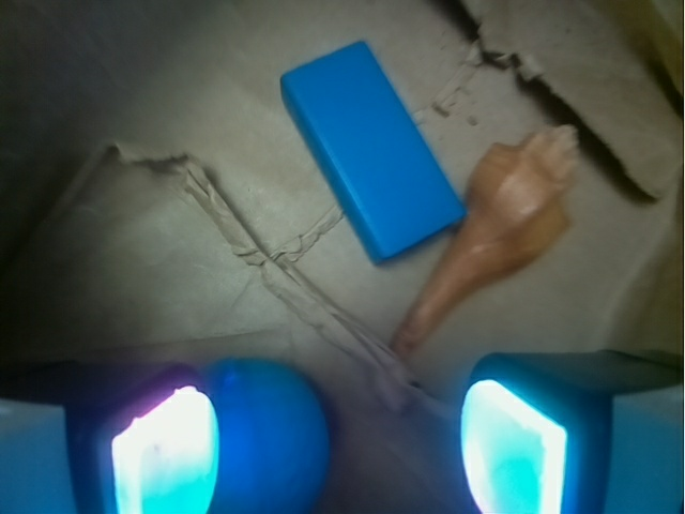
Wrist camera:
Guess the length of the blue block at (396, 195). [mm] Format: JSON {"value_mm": 61}
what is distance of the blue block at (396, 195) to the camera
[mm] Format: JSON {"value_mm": 100}
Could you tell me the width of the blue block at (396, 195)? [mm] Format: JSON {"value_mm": 30}
